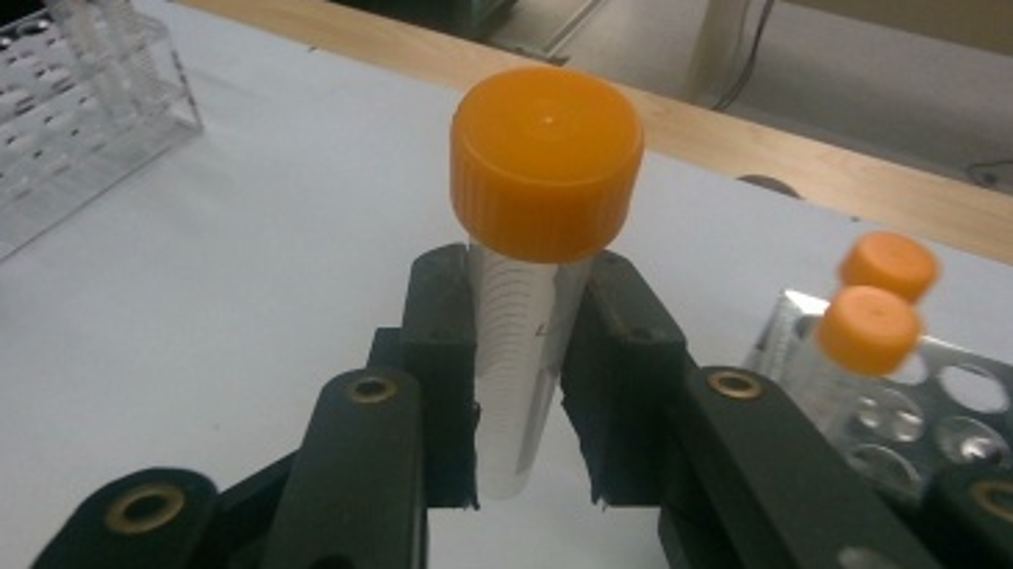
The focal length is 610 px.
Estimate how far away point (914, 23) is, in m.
1.21
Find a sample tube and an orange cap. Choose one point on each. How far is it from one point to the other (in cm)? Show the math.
Sample tube: at (545, 131), depth ≈ 5.4 cm
Orange cap: at (870, 331), depth ≈ 14.0 cm
Difference across the image ≈ 8.9 cm
Depth difference = 14.0 - 5.4 = 8.6 cm
Straight-line distance = sqrt(difference across the image^2 + depth difference^2) = sqrt(8.9^2 + 8.6^2) = 12.4 cm
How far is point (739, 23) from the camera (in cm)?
148.3
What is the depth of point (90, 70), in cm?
32.4
